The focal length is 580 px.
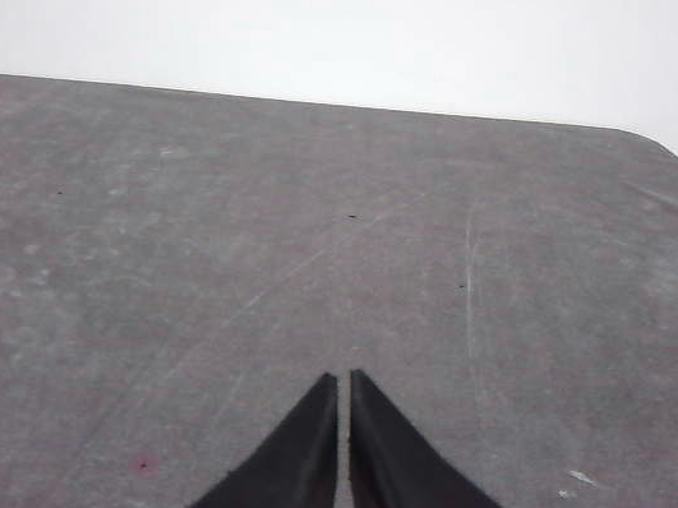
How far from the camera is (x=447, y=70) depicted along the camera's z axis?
68.1 centimetres

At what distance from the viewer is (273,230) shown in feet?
1.408

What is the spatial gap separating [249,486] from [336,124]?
0.596m

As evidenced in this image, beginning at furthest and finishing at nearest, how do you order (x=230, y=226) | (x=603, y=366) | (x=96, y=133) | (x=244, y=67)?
(x=244, y=67) → (x=96, y=133) → (x=230, y=226) → (x=603, y=366)

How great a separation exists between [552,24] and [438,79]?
0.137m

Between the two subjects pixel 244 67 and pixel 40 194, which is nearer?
pixel 40 194

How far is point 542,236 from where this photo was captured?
46.0cm

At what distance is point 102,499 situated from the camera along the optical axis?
9.13 inches

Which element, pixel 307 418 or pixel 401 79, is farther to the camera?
pixel 401 79

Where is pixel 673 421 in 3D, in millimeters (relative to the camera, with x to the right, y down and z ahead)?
(172, 86, 297)

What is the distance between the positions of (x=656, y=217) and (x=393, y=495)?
51.8 cm

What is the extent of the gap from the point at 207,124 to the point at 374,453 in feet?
1.852

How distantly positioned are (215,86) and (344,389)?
0.642m

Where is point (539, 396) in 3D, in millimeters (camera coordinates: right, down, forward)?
(106, 75, 304)

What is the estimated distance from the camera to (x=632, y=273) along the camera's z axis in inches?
16.63

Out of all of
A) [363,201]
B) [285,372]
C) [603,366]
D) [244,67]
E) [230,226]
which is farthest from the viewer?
[244,67]

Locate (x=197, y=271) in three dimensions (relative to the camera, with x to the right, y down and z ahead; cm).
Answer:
(-9.2, 1.1, 37.5)

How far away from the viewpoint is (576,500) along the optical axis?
25.2 centimetres

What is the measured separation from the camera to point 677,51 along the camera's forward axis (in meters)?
0.663

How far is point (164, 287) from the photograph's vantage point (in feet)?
1.169

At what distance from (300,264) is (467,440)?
168 millimetres

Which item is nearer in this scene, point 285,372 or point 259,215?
point 285,372

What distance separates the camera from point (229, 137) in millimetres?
585
